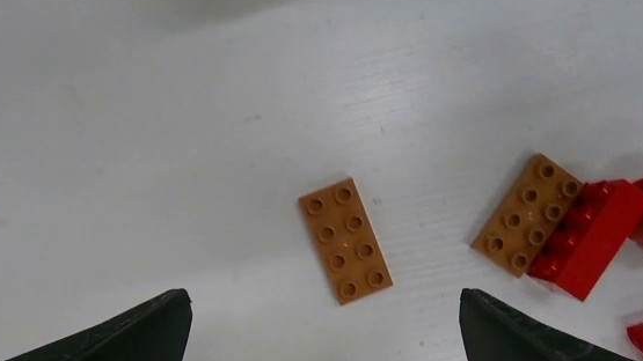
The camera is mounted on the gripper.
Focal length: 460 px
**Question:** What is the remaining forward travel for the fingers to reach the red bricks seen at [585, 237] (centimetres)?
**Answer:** roughly 6.6 centimetres

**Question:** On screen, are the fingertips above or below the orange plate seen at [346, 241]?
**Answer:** below

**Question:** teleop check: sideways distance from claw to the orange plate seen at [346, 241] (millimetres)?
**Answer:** 10 millimetres to the right

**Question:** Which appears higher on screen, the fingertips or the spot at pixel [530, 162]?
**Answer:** the spot at pixel [530, 162]

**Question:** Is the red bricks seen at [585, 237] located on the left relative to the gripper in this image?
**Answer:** no

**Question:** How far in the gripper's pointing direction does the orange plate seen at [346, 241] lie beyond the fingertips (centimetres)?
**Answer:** roughly 7.7 centimetres

